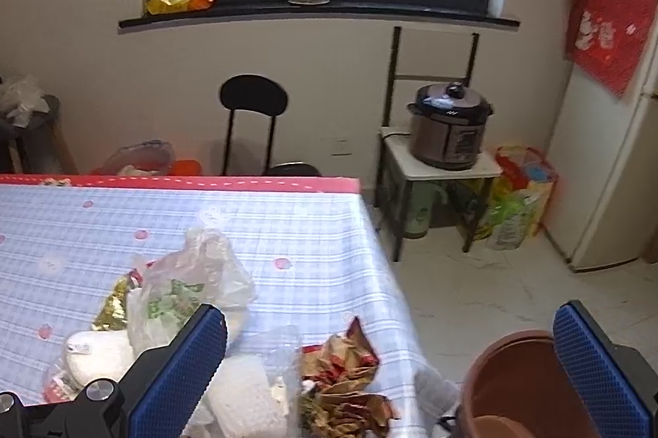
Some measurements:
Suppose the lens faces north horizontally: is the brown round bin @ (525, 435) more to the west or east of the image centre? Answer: east
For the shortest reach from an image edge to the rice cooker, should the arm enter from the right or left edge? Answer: right
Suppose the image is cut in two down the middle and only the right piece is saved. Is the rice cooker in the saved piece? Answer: yes
